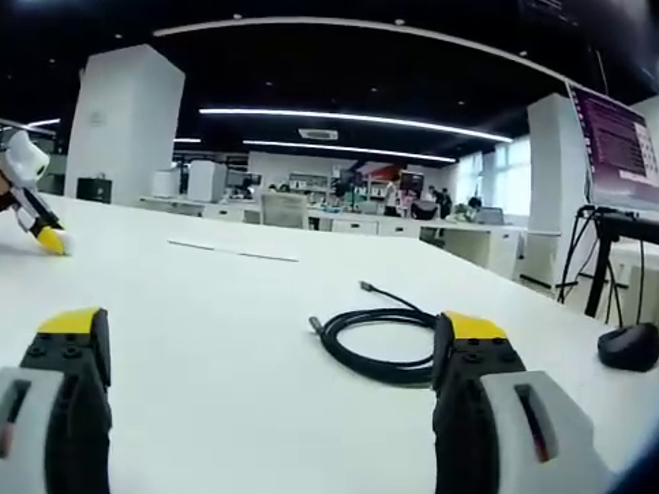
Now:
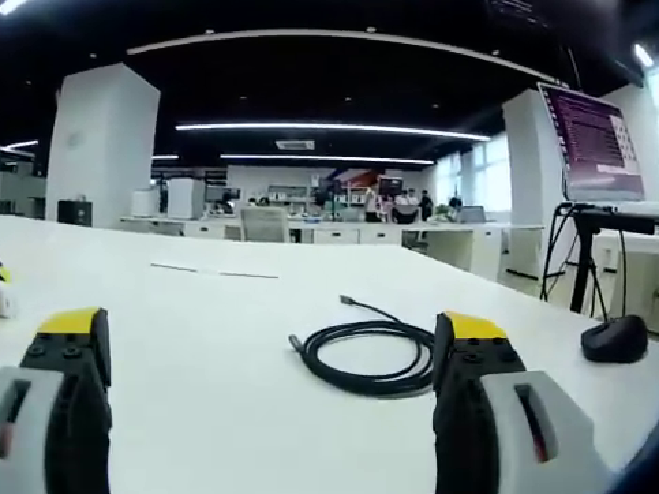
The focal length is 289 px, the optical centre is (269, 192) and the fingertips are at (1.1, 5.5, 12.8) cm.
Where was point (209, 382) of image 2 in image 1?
[223, 361]
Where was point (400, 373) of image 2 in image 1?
[421, 362]
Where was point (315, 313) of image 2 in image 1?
[335, 297]
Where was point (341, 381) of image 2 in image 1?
[361, 366]
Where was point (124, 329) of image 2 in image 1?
[138, 304]
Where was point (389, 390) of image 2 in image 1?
[410, 379]
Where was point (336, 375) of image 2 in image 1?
[356, 360]
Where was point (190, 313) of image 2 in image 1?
[207, 290]
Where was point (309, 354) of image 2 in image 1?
[328, 337]
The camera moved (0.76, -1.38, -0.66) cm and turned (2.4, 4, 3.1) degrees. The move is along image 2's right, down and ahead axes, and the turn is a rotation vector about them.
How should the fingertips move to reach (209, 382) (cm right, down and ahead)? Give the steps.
In image 1: (223, 361)
Lens distortion: too large to triangulate
Depth by eye ≈ 19.0 cm
Right of the camera ≈ -4.8 cm
Down from the camera ≈ 15.2 cm
From the fingertips = (right, down, depth) − fingertips = (-4.8, 15.2, 19.0) − (1.1, 5.5, 12.8) = (-5.9, 9.7, 6.2) cm
Between the fingers? no
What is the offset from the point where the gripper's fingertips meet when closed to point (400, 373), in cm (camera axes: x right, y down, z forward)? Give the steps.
In image 1: (421, 362)
Lens distortion: too large to triangulate
Depth by eye ≈ 18.5 cm
Right of the camera ≈ 10.7 cm
Down from the camera ≈ 14.9 cm
From the fingertips = (right, down, depth) − fingertips = (10.7, 14.9, 18.5) − (1.1, 5.5, 12.8) = (9.6, 9.4, 5.7) cm
Between the fingers? no
